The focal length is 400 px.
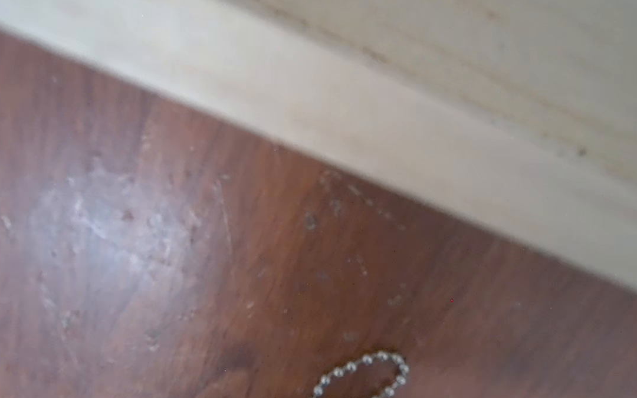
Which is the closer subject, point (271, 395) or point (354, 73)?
point (354, 73)

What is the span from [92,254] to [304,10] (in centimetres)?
5.5

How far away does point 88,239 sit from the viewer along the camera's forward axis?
0.072 metres

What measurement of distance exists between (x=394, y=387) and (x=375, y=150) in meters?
0.051

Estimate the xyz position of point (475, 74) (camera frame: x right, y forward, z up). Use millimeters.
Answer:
(25, 66, 18)

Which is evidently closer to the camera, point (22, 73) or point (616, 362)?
point (22, 73)

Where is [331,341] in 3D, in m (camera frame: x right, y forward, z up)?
(0.003, 0.082, -0.028)

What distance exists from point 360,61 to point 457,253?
0.038 m

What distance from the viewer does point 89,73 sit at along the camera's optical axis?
6.3cm

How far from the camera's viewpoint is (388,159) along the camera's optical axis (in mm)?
69

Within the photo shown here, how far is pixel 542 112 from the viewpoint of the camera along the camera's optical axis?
0.068 m

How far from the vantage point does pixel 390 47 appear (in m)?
0.064

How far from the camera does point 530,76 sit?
0.219ft

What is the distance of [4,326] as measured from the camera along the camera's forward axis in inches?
3.06

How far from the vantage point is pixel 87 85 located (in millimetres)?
64

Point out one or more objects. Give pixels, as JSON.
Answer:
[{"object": "thin necklace", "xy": [367, 359]}]

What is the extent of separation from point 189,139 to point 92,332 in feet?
0.147
